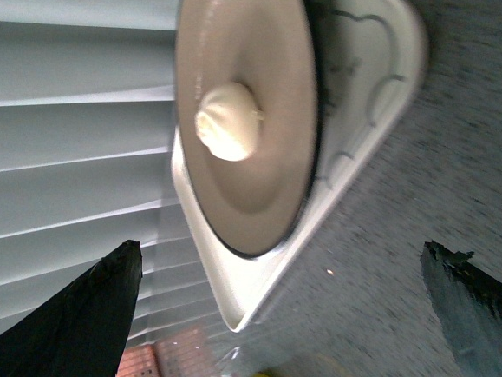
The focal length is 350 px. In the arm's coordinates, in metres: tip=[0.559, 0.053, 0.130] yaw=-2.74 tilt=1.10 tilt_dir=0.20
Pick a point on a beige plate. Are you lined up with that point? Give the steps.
Beige plate: pixel (243, 33)
Going straight down, the gripper lands at: (467, 195)
Gap right in the image ≈ -0.169 m
Gap up in the image ≈ 0.065 m
Image right, in the arm's axes = (cos(yaw), sin(yaw)) = (cos(-2.74), sin(-2.74)) = (-0.920, -0.391)
Image up, in the arm's axes = (-sin(yaw), cos(yaw)) = (0.391, -0.920)
Move = gap right × image right + gap up × image up = -0.169 × (-0.920, -0.391) + 0.065 × (0.391, -0.920) = (0.181, 0.006) m
Goal = tip + move = (0.559, 0.053) + (0.181, 0.006) = (0.740, 0.059) m
Distance to move = √(0.181² + 0.006²) = 0.181 m
Lined up (within 0.02 m)? 0.181 ≥ 0.02, so no
